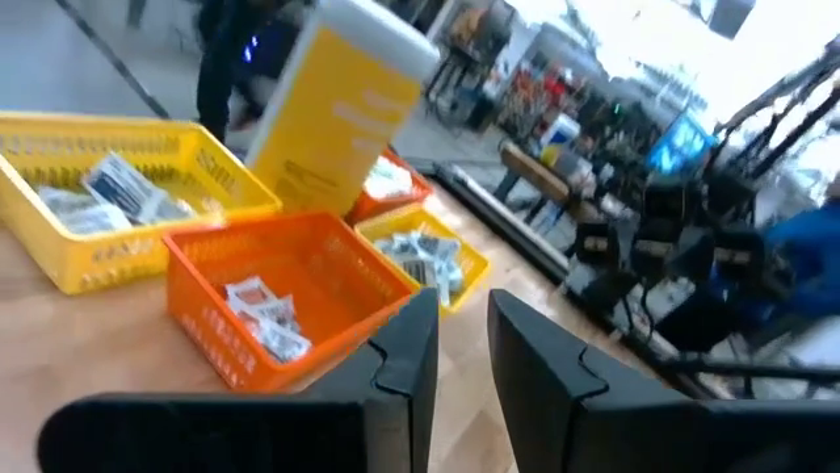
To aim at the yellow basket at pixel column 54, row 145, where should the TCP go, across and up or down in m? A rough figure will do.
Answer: Left: 0.25 m and up: 0.02 m
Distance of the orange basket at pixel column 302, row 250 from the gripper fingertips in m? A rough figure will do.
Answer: 0.29 m
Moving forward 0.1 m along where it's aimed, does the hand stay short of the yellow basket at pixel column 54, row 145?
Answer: Yes
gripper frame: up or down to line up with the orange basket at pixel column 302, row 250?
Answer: Down
